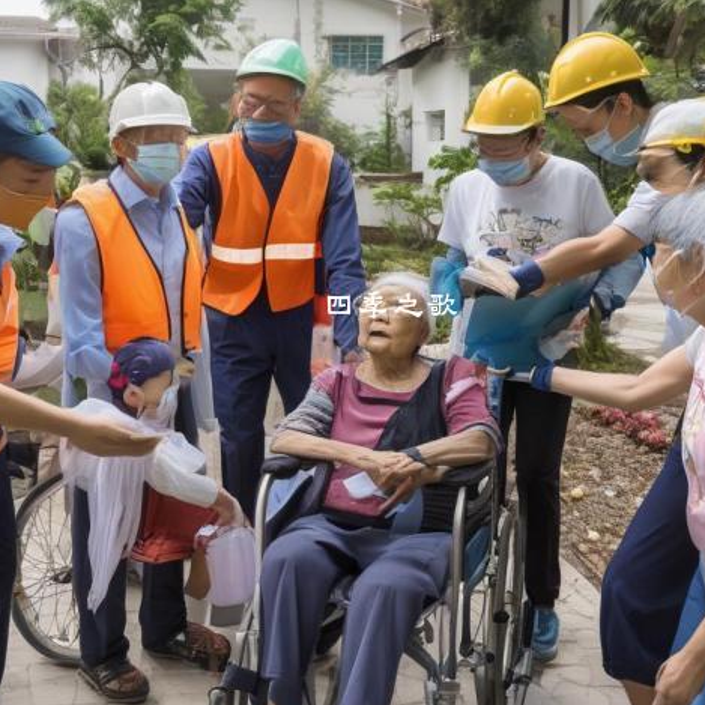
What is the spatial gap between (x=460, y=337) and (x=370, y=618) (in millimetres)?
1116

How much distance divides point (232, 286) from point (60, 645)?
52.4 inches

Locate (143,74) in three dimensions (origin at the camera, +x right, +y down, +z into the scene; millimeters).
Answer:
(-3621, -4820, 17343)

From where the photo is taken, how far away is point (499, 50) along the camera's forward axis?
19.5m

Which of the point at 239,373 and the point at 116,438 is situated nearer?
the point at 116,438

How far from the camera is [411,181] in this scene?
23149mm

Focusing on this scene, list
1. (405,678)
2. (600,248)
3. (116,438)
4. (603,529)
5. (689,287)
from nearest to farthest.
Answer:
1. (689,287)
2. (116,438)
3. (600,248)
4. (405,678)
5. (603,529)

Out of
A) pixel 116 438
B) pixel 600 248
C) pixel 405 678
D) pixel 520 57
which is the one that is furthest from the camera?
pixel 520 57

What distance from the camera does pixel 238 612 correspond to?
3.40m

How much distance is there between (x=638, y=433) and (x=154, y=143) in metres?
4.02

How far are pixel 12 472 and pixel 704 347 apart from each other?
7.38 feet

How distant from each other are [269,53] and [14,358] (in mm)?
1463

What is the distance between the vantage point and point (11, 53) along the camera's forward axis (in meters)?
23.1

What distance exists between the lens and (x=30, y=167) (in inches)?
88.5

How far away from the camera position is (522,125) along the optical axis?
3.04 meters

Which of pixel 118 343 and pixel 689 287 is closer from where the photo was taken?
pixel 689 287

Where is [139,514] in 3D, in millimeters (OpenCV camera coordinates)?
(-624, 474, 2972)

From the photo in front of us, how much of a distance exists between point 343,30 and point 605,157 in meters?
24.0

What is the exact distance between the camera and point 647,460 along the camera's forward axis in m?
5.76

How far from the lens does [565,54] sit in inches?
114

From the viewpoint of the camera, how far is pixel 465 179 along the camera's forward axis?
3.35 meters

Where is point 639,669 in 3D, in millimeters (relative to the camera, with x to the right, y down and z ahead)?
(723, 798, 2572)

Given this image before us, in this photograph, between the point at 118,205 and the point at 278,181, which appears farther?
the point at 278,181
